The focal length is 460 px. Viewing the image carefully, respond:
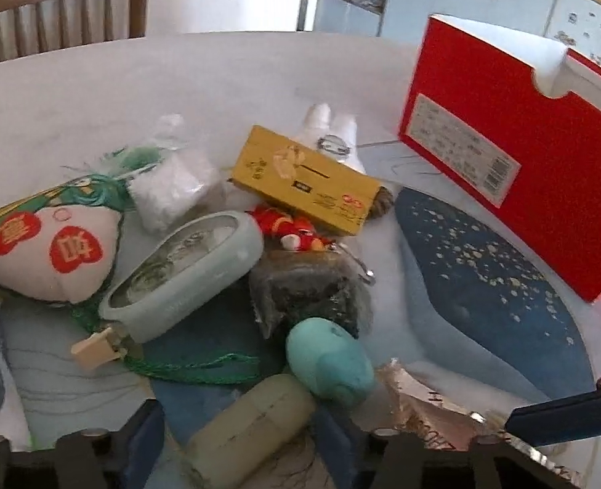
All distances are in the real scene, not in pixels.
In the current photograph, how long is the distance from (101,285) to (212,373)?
0.196 feet

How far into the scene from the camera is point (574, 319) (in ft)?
0.826

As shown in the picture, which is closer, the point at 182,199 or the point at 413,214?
the point at 182,199

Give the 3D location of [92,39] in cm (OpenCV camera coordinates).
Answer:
(-48.9, -52.0, 97.2)

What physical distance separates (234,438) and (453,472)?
0.082 metres

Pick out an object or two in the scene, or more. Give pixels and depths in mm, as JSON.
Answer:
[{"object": "wooden chair", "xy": [54, 13], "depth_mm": 882}, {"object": "pale green capsule-shaped case", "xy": [248, 435], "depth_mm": 147}]

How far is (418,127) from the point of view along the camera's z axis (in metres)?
0.354

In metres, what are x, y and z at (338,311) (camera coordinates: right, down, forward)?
(0.015, 0.026, 0.184)

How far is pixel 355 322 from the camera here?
0.186m

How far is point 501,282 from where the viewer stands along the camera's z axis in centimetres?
26.1

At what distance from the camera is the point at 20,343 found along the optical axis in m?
0.167

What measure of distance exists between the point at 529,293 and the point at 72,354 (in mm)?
251

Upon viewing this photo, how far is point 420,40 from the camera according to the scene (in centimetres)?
238.2

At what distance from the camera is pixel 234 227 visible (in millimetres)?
207

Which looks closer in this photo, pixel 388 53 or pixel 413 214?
pixel 413 214

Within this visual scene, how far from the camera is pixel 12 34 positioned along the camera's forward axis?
83.5cm

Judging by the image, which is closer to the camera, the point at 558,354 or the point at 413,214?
the point at 558,354

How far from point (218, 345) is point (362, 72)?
0.402 meters
